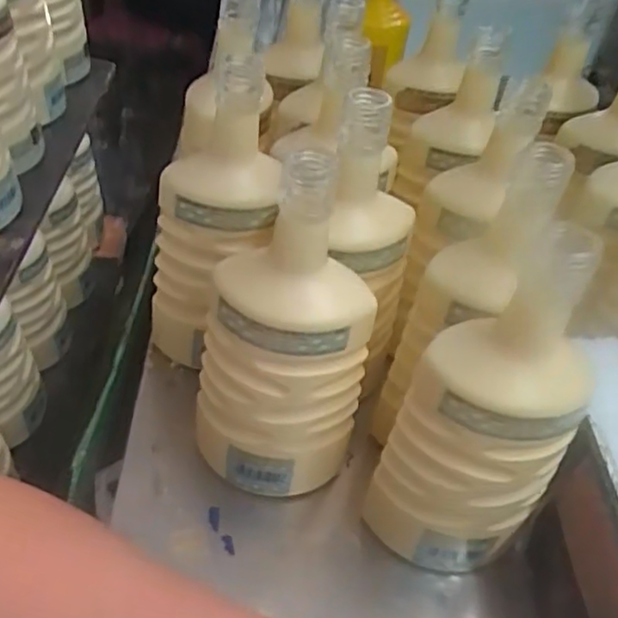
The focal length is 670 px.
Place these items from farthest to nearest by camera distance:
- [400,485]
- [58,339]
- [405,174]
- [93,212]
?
[93,212] > [58,339] > [405,174] > [400,485]

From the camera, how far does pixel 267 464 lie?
457 mm

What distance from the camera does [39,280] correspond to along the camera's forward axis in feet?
2.490

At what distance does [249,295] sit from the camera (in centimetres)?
37.6

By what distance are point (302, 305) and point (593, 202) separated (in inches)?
11.53

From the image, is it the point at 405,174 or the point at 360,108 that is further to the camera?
the point at 405,174

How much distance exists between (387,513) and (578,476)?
12.1 centimetres

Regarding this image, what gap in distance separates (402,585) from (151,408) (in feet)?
0.747

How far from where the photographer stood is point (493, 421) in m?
0.359

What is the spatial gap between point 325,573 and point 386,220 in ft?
0.786

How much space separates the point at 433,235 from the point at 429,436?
17.8cm

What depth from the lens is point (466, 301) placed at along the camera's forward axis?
409 mm

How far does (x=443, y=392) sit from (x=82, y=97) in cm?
67.2

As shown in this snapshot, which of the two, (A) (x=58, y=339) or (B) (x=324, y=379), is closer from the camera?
(B) (x=324, y=379)

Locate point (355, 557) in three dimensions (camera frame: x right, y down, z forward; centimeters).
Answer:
(3.2, 17.0, 46.5)

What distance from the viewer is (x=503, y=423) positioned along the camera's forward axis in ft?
1.175

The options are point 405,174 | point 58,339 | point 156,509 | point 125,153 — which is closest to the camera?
point 156,509

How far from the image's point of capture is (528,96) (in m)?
0.457

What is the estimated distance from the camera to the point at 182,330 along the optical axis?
1.759ft

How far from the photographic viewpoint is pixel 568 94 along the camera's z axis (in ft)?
2.027

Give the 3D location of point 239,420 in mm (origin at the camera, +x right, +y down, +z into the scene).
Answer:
(-45, 72, 439)

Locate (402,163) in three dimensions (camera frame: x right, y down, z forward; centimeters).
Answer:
(8.1, -12.5, 58.3)

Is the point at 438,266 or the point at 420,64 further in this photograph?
the point at 420,64
